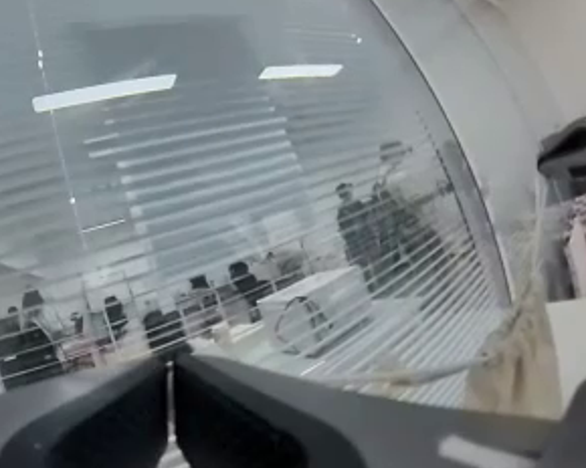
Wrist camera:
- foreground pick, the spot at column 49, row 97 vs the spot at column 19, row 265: spot at column 19, row 265
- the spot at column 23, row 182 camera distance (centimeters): 26.6
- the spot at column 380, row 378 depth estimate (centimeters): 51.5
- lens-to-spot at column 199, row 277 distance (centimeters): 38.6
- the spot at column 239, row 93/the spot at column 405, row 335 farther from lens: spot at column 405, row 335
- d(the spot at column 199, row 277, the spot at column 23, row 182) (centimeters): 26.3
